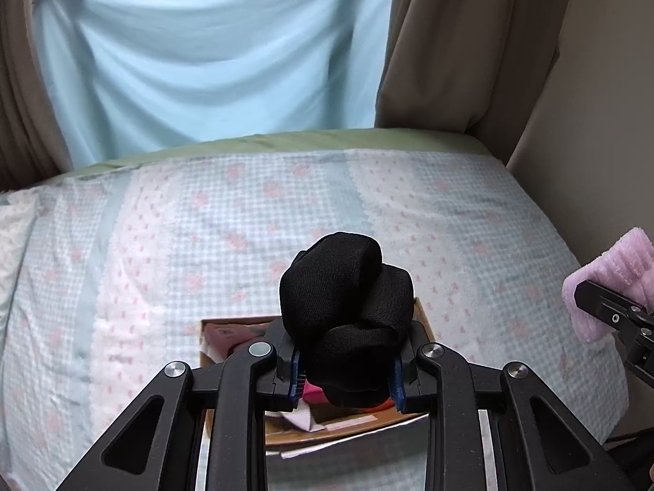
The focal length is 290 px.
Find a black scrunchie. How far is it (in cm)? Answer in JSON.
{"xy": [345, 305], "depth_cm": 8.7}
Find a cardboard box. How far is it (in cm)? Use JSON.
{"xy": [340, 422], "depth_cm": 31.7}
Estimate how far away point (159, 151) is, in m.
0.681
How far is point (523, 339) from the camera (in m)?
0.464
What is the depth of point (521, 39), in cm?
64.4
